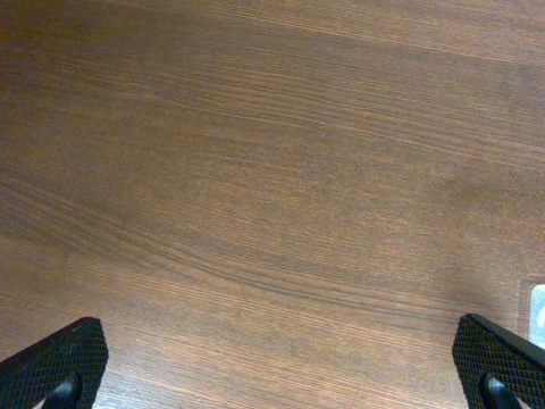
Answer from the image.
> How much farther from the camera is the spot at x=101, y=47 than the spot at x=409, y=234? (in mm) Reply in plain English.
Relative to the spot at x=409, y=234, the spot at x=101, y=47 is further back by 71 mm.
> Estimate how far from the lens the spot at x=235, y=69 is. (in mm) Reply in plain English.
The camera's distance to the spot at x=235, y=69 comes out to 391 mm.
> Which is nearer to us in this shot, the spot at x=168, y=94 or the spot at x=249, y=366? Reply in plain English.
When the spot at x=168, y=94 and the spot at x=249, y=366 are compared by distance to the camera, the closer is the spot at x=249, y=366.
> Please report the distance between the lens and the spot at x=350, y=128. (in mm) Reply in plain English.
From the viewpoint of this photo, the spot at x=350, y=128 is 366 mm away.
> Where along the depth axis is the spot at x=19, y=144, counting from the camera? (in mm) Reply in plain English.
By my estimate, the spot at x=19, y=144 is 405 mm from the camera.
